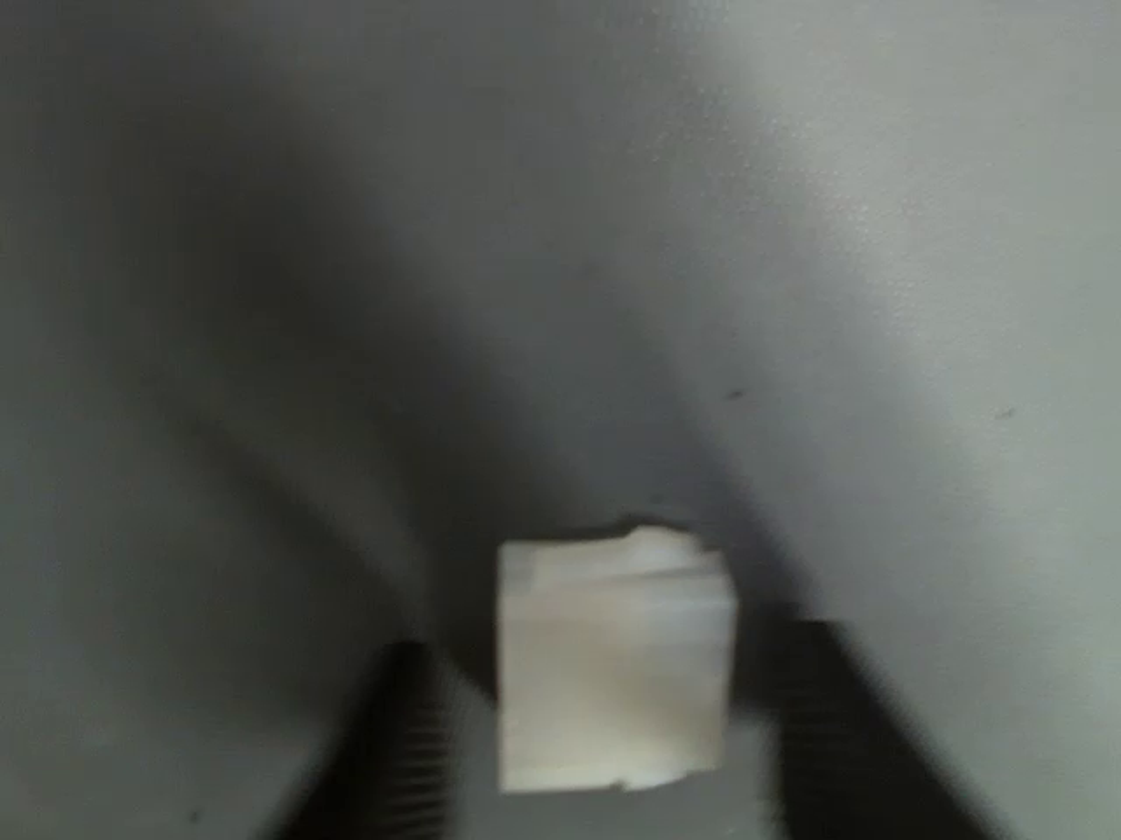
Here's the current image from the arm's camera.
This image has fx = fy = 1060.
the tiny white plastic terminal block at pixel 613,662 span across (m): 0.025
